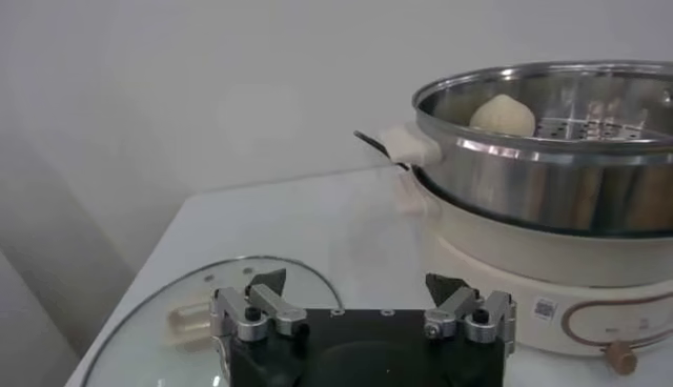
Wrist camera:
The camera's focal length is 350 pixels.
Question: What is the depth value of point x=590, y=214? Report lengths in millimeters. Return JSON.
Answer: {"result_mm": 243}

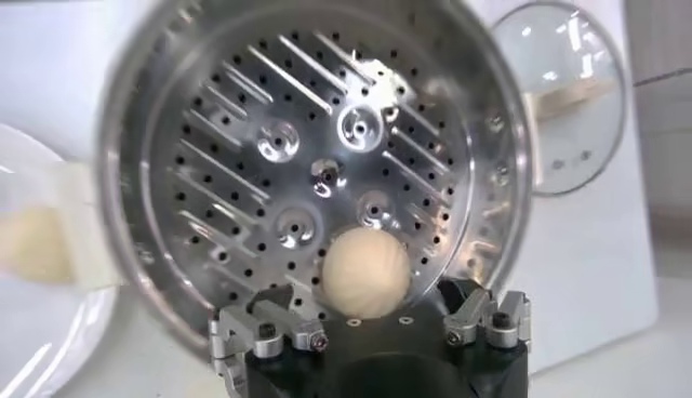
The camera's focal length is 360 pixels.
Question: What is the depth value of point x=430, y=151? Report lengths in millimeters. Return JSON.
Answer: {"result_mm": 335}

